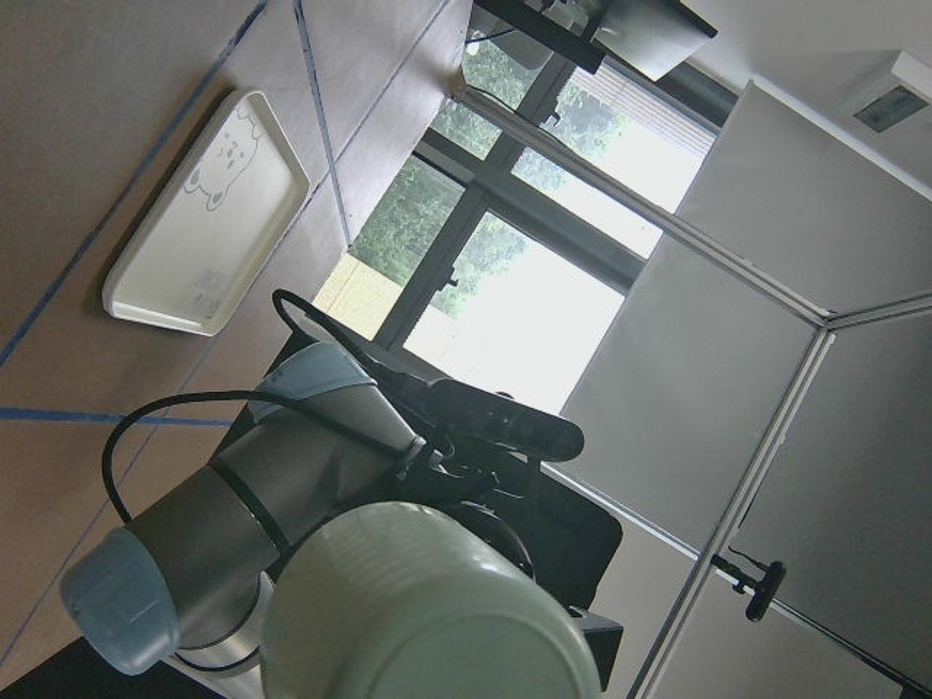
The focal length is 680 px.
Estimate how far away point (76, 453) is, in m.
0.673
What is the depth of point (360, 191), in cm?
115.4
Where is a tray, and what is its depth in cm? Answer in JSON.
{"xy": [238, 190], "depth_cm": 67.3}
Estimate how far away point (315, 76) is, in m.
0.696
